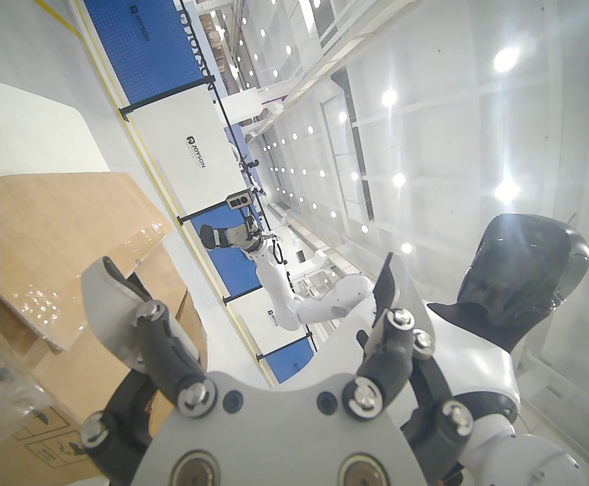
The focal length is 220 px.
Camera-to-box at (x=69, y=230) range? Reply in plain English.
It's 0.18 m away.

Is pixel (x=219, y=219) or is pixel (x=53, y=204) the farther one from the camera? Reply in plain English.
It's pixel (x=219, y=219).

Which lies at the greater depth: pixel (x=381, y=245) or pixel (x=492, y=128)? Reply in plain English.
Pixel (x=381, y=245) is deeper.

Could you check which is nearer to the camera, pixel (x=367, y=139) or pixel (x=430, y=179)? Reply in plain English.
Pixel (x=430, y=179) is closest.

